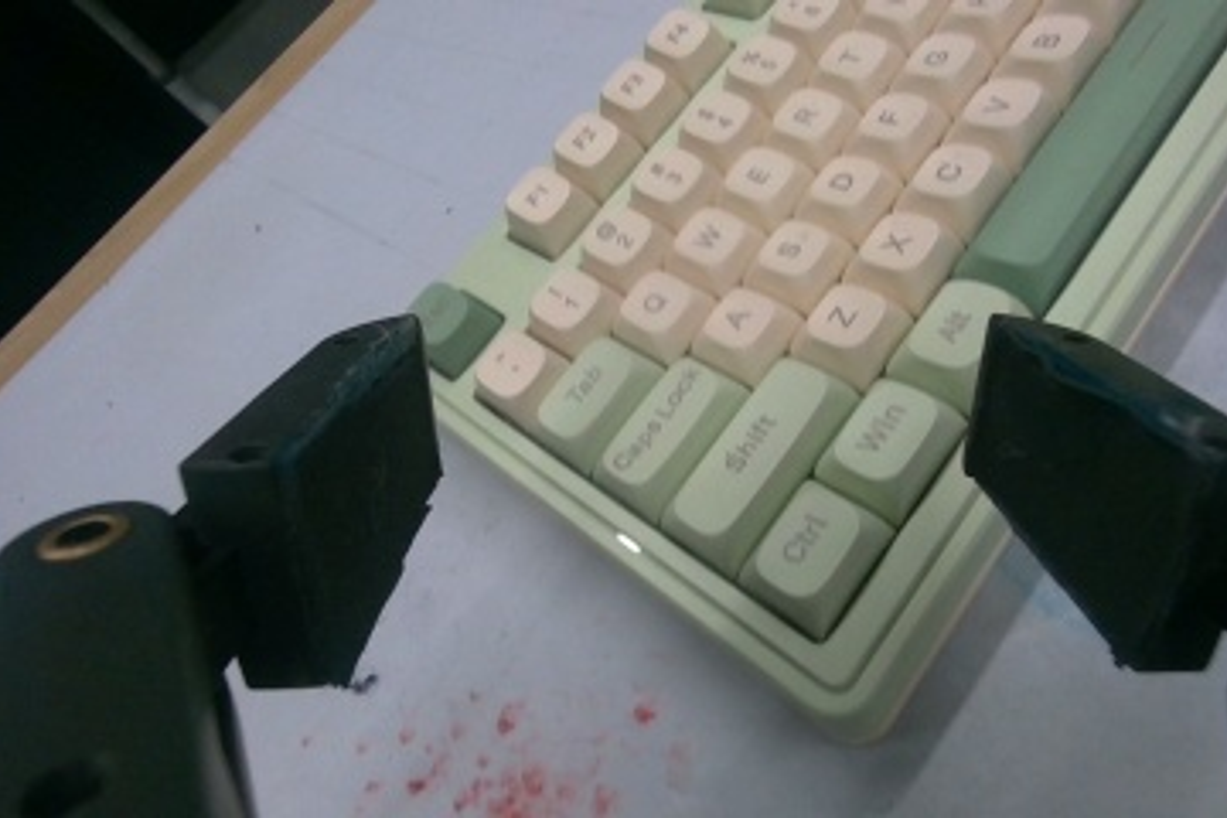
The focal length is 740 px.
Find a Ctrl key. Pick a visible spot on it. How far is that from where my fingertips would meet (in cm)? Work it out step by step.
Where the fingertips would meet: pixel (698, 377), depth ≈ 10.8 cm
Ctrl key: pixel (812, 547), depth ≈ 12.2 cm
Ahead = object depth − fingertip depth = 12.2 − 10.8 = 1.4 cm
Right of the fingertips ≈ 2.0 cm
Down from the fingertips ≈ 2.7 cm
Straight-line distance = √(ahead² + right² + down²) = √(1.4² + 2.0² + 2.7²) = 3.6 cm
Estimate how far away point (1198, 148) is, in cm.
13.8
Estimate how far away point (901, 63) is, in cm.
16.9
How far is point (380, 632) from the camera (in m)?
0.183
